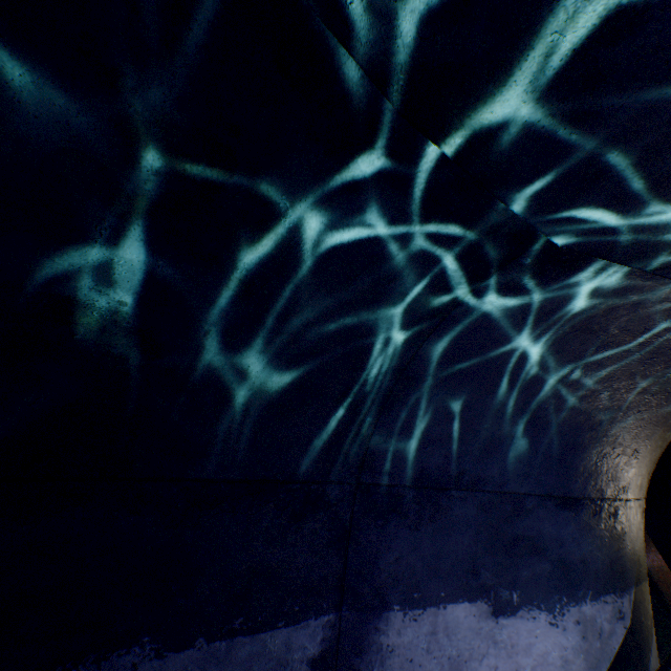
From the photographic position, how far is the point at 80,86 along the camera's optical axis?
113 cm

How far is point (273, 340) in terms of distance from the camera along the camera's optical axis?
2.14 metres

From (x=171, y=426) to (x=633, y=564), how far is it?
511 cm

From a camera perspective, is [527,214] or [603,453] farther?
[603,453]

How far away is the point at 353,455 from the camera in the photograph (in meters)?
2.79

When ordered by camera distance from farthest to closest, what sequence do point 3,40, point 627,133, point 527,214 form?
1. point 527,214
2. point 627,133
3. point 3,40

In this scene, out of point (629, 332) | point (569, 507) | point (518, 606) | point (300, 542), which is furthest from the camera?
point (569, 507)

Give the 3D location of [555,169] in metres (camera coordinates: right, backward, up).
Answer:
(0.94, -1.44, 0.71)

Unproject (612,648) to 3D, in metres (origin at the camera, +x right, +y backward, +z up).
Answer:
(2.71, -3.28, -3.06)

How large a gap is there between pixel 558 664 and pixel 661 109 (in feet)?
14.2

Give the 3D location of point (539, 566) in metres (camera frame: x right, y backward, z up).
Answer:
(1.98, -3.25, -2.24)

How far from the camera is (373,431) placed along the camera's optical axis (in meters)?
2.85

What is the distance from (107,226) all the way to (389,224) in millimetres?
1345

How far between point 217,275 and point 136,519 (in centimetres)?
151

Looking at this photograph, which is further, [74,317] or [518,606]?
[518,606]

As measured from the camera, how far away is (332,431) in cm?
264

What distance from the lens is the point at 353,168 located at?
5.10ft

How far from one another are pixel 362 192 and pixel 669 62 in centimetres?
110

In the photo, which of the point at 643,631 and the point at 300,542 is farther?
the point at 643,631

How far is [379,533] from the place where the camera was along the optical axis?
2.86 m

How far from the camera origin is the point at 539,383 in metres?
3.08

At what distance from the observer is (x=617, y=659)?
327cm

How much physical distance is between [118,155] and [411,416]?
2.61 m
